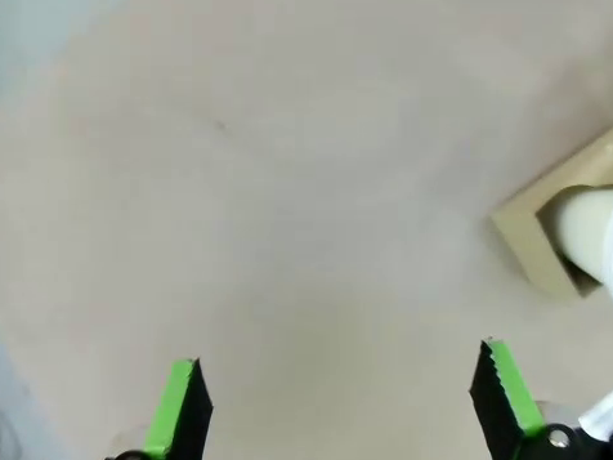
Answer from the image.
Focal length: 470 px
distance camera to the spot at pixel (164, 316) (centimetres)	41.1
the spot at pixel (504, 50) camera range (centimetres)	39.8
d(the spot at pixel (242, 327), the spot at pixel (504, 50)) (centimetres)	35.7
